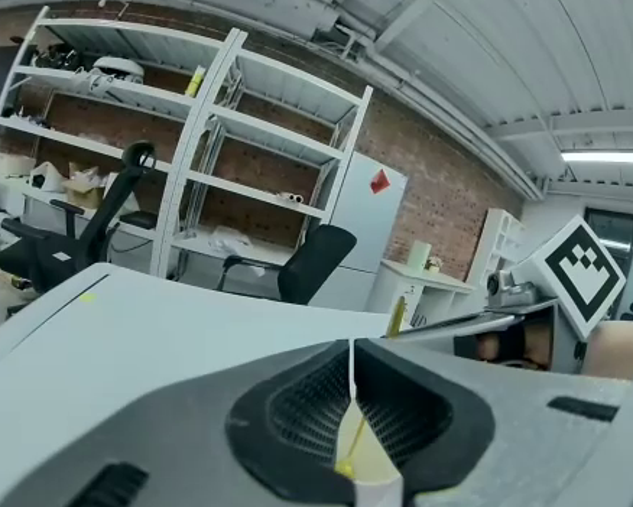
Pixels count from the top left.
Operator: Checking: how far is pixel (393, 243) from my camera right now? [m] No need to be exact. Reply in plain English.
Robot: Its depth is about 2.5 m.
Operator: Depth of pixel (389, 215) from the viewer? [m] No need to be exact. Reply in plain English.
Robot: Looks like 1.7 m.
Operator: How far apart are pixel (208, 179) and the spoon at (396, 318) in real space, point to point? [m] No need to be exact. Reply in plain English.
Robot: Straight line: 1.4 m.
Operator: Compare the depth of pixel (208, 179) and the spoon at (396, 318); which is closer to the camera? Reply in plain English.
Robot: Looks like the spoon at (396, 318).
